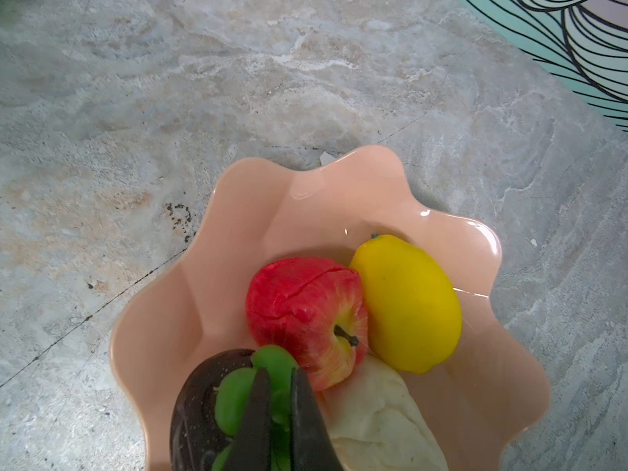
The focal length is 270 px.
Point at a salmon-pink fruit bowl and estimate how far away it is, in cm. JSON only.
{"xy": [278, 213], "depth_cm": 17.9}
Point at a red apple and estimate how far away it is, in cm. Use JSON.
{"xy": [307, 313], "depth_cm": 13.2}
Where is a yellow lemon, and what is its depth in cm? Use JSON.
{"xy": [409, 293], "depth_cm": 15.9}
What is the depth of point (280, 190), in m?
0.17
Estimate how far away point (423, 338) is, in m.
0.15
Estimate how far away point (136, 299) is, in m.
0.12
